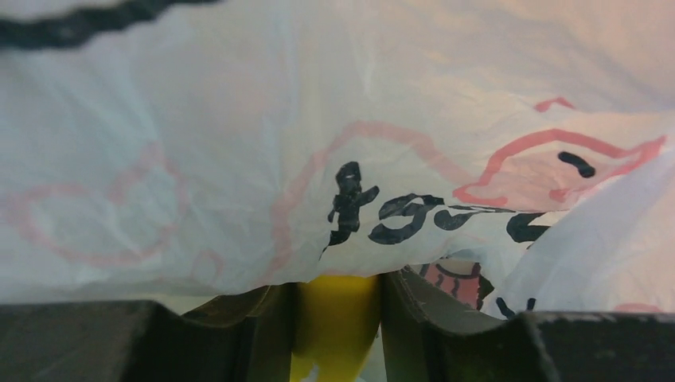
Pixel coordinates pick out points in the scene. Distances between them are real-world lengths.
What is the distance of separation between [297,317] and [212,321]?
0.191ft

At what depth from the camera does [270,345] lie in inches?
3.14

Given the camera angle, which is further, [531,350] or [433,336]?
[433,336]

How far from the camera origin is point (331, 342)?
0.12 m

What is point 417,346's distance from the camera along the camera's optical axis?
0.07m

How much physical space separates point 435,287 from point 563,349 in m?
0.07

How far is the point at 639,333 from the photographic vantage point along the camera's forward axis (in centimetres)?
3.2

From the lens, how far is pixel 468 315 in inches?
2.92

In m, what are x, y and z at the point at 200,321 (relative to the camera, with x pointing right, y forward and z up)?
(-0.029, 0.069, -0.025)

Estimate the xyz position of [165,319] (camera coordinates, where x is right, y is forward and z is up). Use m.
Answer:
(-0.020, 0.039, -0.014)

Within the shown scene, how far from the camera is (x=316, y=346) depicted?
122 mm

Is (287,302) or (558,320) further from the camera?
(287,302)

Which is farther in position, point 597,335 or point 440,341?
point 440,341

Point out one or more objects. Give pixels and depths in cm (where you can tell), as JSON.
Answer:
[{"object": "printed bag", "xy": [239, 159]}, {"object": "yellow fruit", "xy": [334, 326], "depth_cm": 12.0}]

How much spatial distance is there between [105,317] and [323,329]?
96 mm

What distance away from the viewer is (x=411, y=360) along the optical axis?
74 millimetres

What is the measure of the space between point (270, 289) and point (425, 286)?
0.140 feet

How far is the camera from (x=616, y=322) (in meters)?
0.03
